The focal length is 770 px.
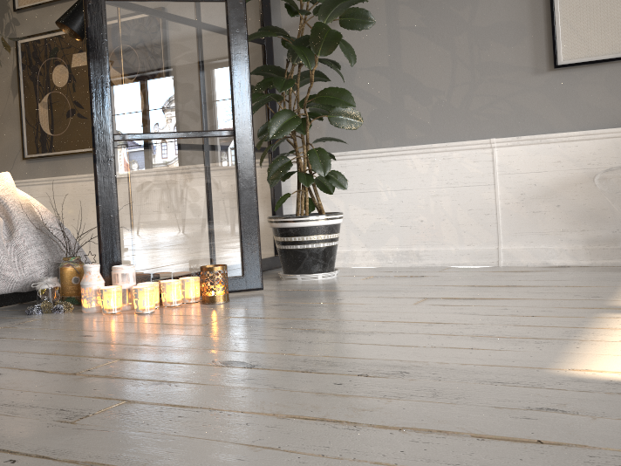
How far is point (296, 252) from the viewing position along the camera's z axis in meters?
3.50

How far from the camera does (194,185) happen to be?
10.1 feet

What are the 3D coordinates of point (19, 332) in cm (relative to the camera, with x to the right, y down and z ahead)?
(-96, 33, 254)

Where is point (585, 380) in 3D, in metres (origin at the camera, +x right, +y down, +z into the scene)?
(0.54, 0.29, 1.55)

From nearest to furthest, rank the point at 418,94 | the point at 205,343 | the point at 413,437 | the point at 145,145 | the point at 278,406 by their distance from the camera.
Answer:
the point at 413,437 < the point at 278,406 < the point at 205,343 < the point at 145,145 < the point at 418,94

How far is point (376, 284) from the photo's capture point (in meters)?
3.23

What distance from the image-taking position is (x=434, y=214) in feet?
12.5

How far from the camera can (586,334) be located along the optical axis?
1977 mm

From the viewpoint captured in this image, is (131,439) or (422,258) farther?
(422,258)

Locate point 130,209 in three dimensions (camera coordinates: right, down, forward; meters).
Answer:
(-0.71, -0.09, 3.02)

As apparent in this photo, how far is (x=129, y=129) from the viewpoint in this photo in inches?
119

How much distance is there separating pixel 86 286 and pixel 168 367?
3.65ft

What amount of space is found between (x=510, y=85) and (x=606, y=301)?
1442 millimetres

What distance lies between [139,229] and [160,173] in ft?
0.78

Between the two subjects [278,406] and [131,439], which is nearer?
[131,439]

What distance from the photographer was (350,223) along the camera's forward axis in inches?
158

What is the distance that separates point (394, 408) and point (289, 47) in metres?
2.31

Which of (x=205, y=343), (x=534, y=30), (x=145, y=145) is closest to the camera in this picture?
(x=205, y=343)

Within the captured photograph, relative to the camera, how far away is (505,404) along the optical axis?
4.63ft

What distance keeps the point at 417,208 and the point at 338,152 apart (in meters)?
0.52

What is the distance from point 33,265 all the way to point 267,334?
131cm

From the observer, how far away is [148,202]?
9.98 ft

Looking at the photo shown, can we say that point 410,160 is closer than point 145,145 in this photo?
No
